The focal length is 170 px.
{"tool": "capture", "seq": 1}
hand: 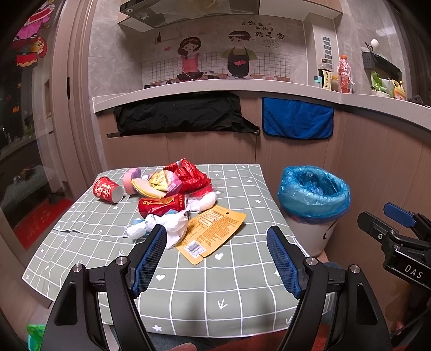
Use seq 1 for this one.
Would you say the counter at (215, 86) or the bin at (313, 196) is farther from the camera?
The more distant is the counter.
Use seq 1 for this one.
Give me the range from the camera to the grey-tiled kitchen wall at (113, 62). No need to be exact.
It's about 77 cm away.
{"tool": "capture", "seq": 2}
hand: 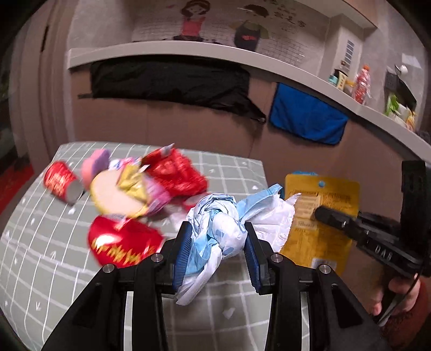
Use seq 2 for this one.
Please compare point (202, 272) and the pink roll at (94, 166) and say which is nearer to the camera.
Point (202, 272) is in front.
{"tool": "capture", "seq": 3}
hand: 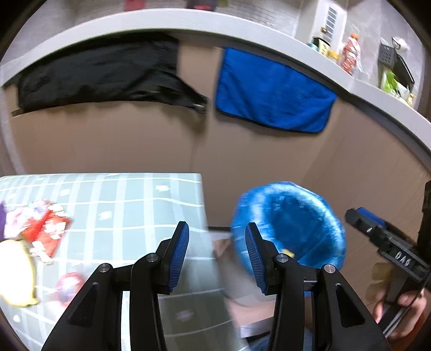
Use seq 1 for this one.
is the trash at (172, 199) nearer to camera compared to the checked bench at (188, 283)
No
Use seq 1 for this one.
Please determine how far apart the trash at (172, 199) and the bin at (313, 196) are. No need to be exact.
37 cm
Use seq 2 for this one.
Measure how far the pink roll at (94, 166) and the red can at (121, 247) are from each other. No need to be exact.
I get 17 cm.
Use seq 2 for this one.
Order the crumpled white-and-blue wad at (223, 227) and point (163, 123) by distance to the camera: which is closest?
The crumpled white-and-blue wad at (223, 227) is in front.
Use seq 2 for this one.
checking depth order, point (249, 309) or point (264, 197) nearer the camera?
Closer: point (264, 197)
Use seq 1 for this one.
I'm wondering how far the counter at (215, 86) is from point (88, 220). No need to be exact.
approx 66 cm
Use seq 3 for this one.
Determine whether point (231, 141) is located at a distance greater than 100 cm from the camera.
No
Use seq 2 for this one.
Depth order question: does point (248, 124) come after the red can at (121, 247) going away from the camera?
Yes
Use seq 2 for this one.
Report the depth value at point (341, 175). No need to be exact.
Approximately 57 cm.
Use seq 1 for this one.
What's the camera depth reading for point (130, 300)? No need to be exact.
5 cm.
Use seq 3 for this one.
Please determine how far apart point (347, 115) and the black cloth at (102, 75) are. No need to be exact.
Estimated: 68 cm.
